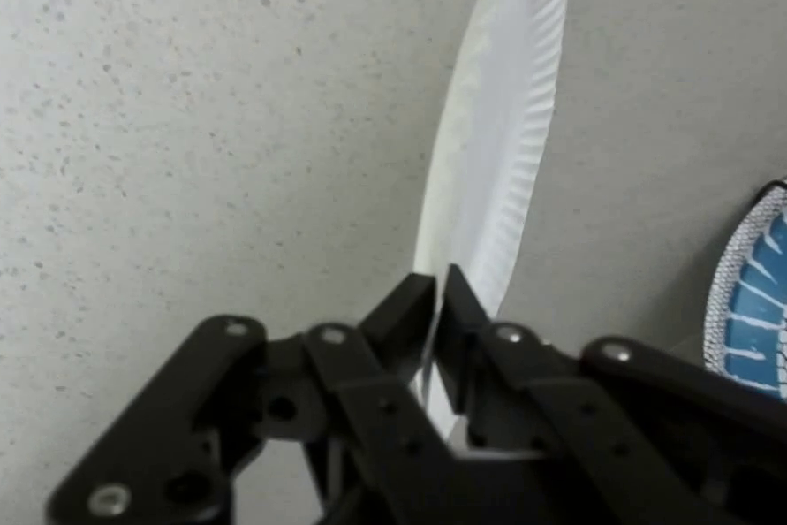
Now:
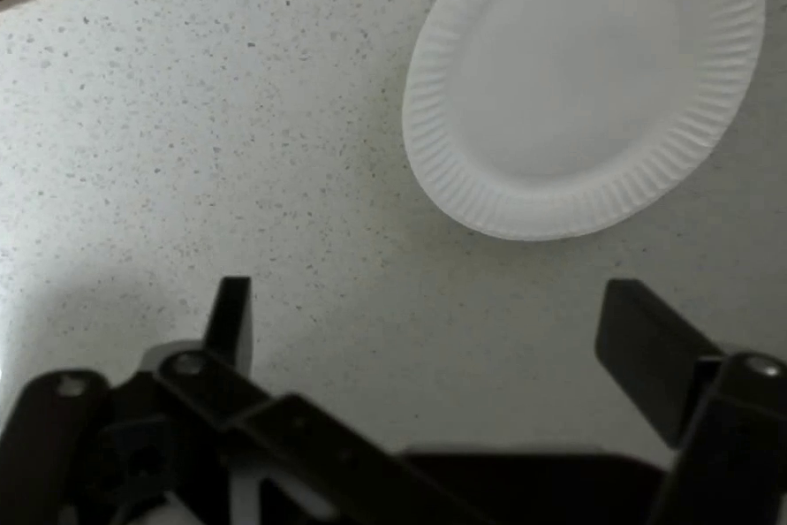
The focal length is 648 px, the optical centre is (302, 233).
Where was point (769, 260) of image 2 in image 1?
[597, 203]
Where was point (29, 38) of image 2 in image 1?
out of view
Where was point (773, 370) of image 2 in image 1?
on the gripper
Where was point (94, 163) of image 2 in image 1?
out of view
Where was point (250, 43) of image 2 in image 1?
out of view
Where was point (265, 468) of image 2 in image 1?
on the gripper
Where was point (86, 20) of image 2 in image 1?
out of view
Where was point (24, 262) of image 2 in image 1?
out of view
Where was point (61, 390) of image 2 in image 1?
on the gripper
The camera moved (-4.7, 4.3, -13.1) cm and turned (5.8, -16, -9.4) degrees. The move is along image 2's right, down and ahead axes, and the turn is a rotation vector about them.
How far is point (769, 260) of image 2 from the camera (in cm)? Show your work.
Match in image 1: (597, 203)
Lens distortion: small
Without the rotation = (597, 203) rotated by (-5.8, 16, 9.4) degrees = (852, 345)
Disparity in y = 345 - 260 = 85 px
Pixels from centre = 345 - 233 = 112 px
Depth = (focal length * move down - pixels from centre * move ahead) / disparity = (648 * 4.3 - 112 * (-13.1)) / 85 = (2786.4 - (-1467.2)) / 85 = 4253.6 / 85 = 50.0 cm
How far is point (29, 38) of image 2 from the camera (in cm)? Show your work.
Match in image 1: out of view, so can't triangulate
Depth ≈ 35.0 cm
